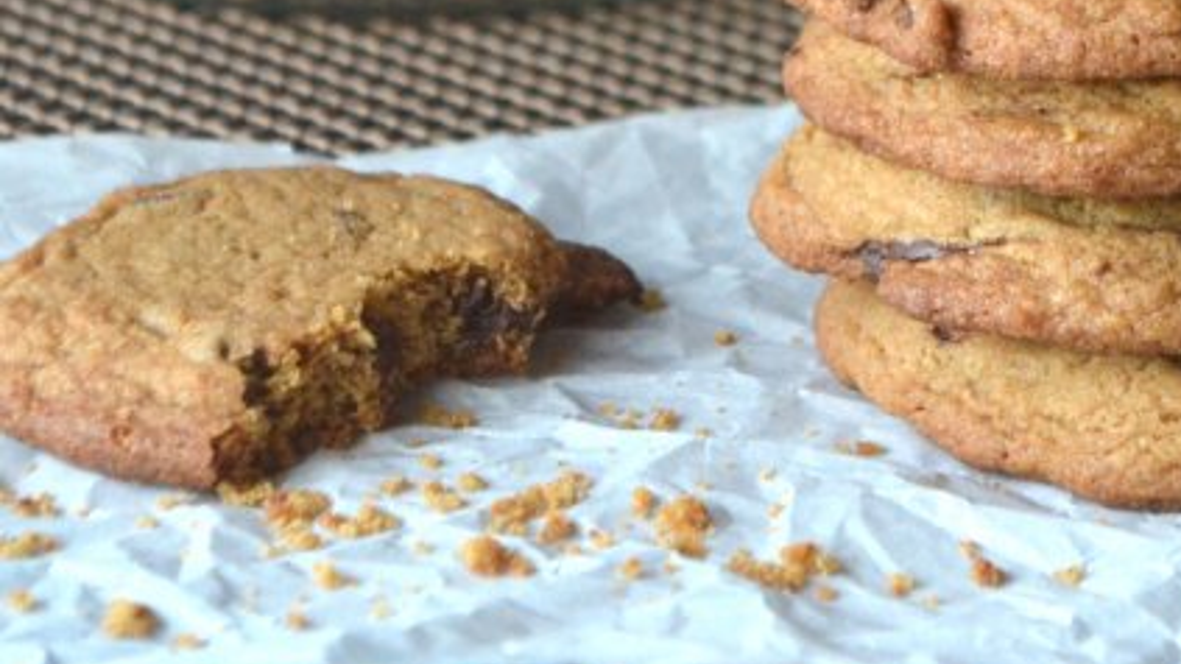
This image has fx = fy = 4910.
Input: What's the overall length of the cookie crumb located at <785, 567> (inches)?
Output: 0.4 inches
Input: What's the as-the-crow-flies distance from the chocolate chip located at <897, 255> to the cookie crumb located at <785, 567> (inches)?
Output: 1.5 inches
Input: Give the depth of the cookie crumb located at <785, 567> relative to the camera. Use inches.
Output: 19.7 inches
